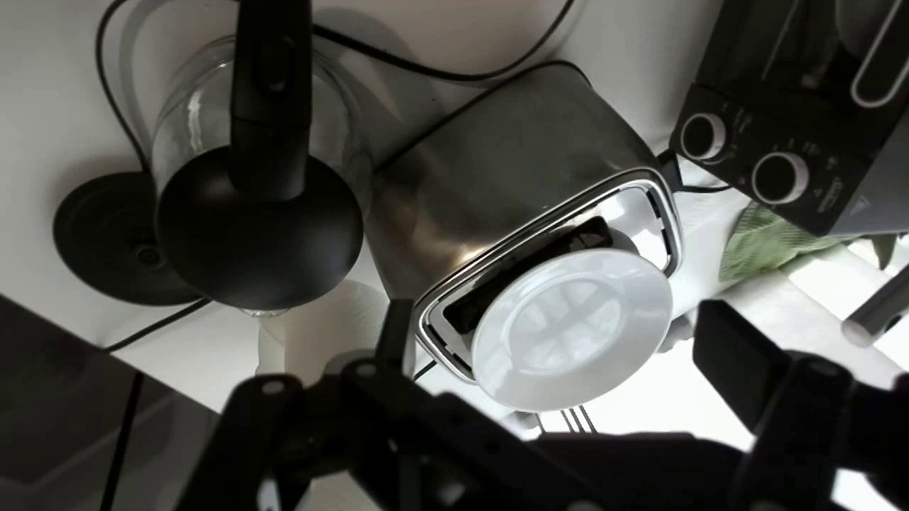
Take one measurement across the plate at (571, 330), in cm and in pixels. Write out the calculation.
Physical size ~ 17.0 cm
Edge pixels: (477, 383), (665, 276)
Size in the image = sqrt((665 - 477)**2 + (383 - 276)**2) = 216 px
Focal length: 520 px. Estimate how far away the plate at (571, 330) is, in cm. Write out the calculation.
Depth = focal length * physical size / size in the image = 520 * 17.0 / 216 = 40.9 cm
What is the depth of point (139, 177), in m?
0.440
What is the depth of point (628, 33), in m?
0.491
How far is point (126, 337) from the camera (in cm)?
54.4
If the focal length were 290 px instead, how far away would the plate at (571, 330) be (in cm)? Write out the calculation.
Depth = focal length * physical size / size in the image = 290 * 17.0 / 216 = 22.8 cm
